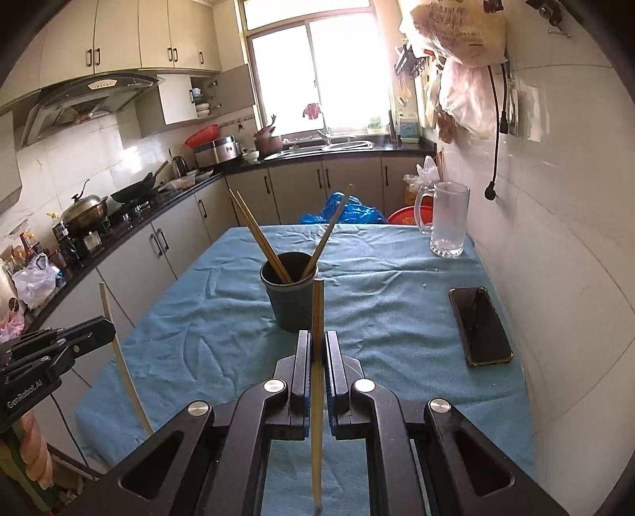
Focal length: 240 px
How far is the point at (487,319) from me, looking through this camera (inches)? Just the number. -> 12.2
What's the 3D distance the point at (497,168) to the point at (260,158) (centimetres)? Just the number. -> 157.2
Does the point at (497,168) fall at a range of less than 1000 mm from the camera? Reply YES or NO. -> YES
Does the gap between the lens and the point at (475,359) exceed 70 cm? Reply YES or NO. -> NO
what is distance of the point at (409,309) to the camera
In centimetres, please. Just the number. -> 37.7
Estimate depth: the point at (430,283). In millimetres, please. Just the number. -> 415
